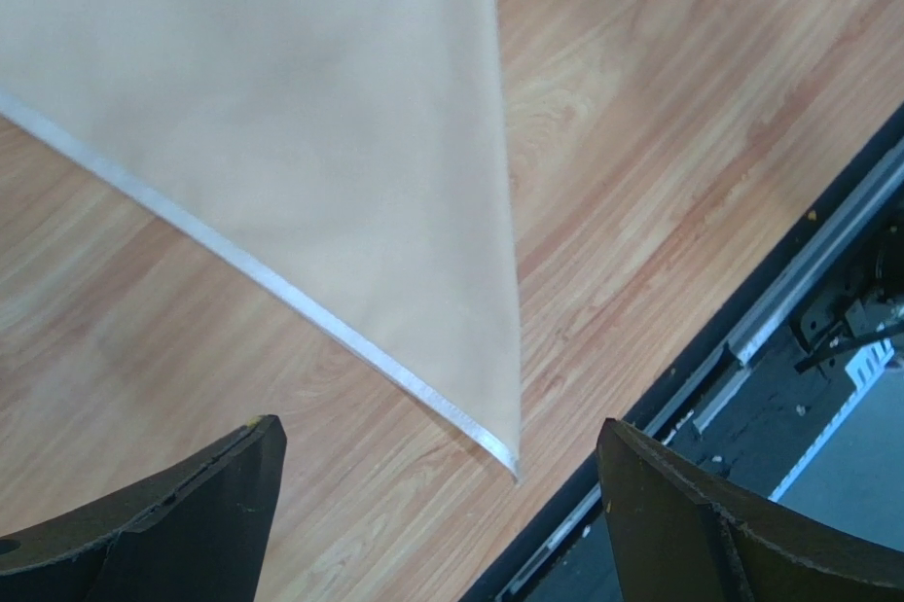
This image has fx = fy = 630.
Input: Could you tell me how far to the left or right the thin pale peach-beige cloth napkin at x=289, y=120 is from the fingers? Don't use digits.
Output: Seven centimetres to the left.
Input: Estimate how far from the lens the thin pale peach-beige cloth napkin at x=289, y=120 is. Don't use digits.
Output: Twenty-nine centimetres.
